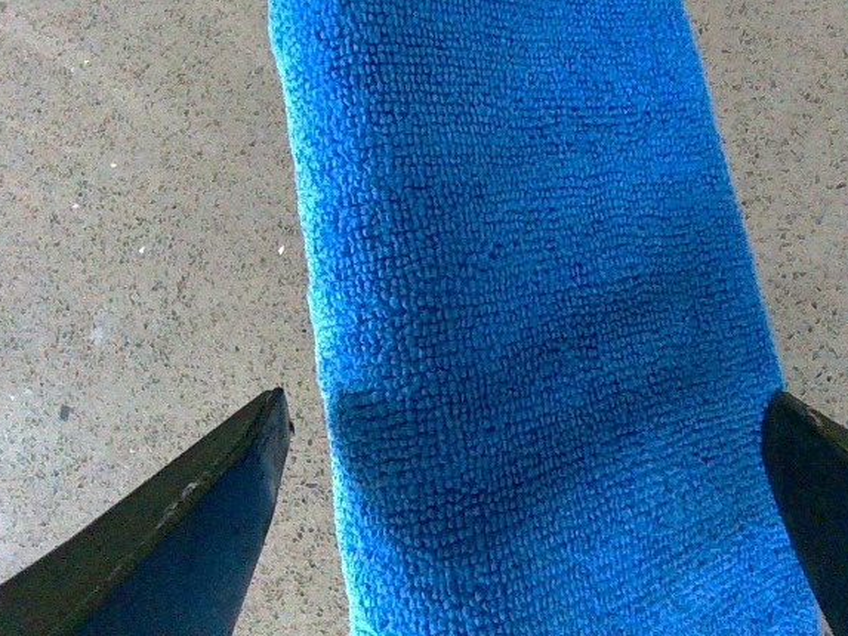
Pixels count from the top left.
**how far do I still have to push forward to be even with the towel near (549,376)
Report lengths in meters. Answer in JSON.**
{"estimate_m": 0.007}

